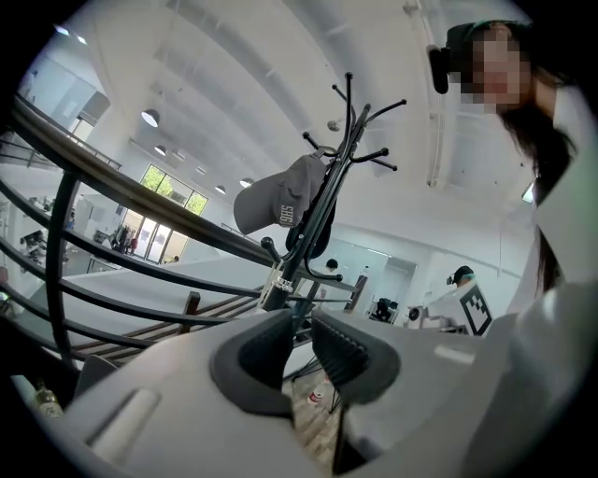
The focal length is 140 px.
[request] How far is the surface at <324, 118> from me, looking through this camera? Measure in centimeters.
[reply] I'd say 219.3 cm.
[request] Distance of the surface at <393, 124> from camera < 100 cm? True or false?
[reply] false
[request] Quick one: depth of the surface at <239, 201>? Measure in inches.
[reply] Depth: 10.4 in.
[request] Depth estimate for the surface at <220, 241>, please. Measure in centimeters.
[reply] 46.7 cm or so.
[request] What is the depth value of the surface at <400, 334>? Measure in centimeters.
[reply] Looks like 5.4 cm.
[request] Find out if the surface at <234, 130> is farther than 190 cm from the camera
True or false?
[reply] true
